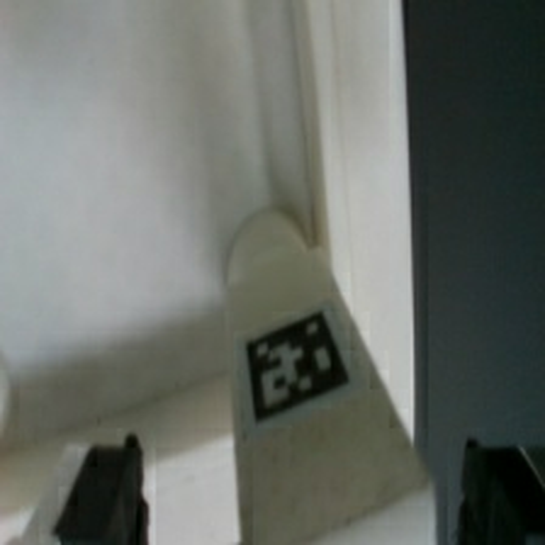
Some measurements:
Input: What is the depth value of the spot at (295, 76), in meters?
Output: Looks like 0.14 m.
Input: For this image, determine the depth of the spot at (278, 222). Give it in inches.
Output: Approximately 6 in.
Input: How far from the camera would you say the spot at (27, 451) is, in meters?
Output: Roughly 0.15 m.
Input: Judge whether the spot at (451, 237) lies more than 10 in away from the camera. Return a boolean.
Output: False
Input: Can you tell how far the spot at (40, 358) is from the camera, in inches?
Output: Roughly 6 in.
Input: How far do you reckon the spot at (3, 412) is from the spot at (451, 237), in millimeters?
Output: The distance is about 180 mm.
